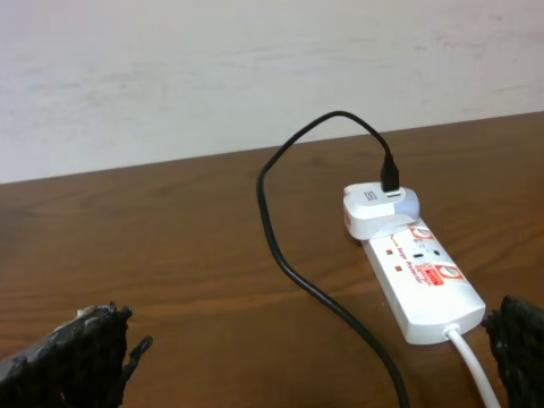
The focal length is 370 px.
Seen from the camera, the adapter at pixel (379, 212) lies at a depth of 33.2 centimetres.
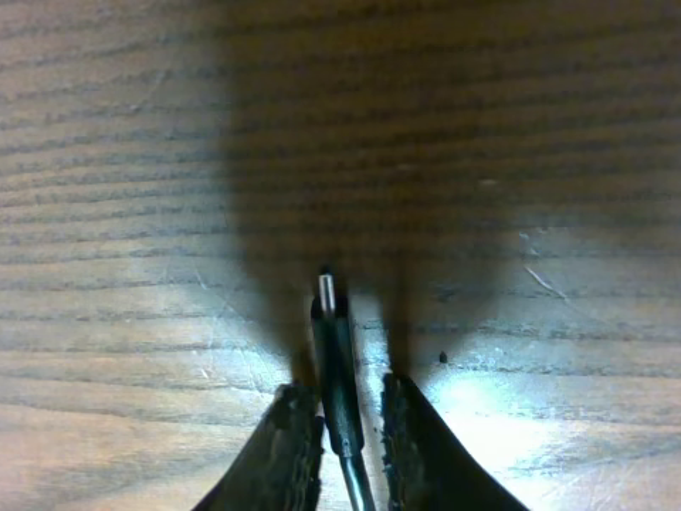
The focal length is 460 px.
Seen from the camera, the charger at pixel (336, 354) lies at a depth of 8.5 centimetres.
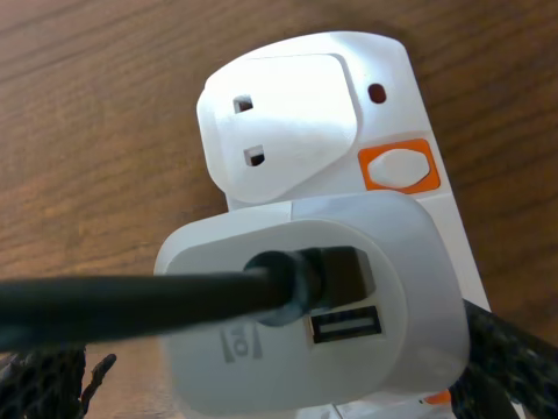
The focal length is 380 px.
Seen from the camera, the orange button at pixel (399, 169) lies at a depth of 11.1 centimetres.
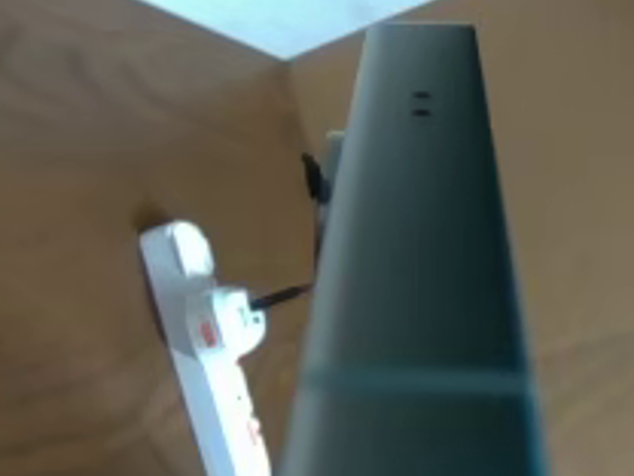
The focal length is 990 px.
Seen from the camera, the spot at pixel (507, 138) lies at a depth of 107.5 centimetres.
